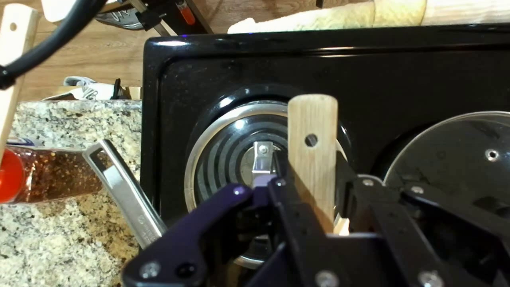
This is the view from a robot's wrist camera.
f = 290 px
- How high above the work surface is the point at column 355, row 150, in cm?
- 5.1 cm
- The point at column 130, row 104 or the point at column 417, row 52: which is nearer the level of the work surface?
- the point at column 130, row 104
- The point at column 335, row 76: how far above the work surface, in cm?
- 5.4 cm
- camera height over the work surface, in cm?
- 37.8 cm
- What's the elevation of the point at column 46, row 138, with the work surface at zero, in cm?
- 0.0 cm
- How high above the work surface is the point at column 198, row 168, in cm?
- 6.9 cm
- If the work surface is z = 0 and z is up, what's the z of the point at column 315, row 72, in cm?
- 5.4 cm
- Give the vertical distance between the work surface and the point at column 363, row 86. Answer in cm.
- 5.3 cm
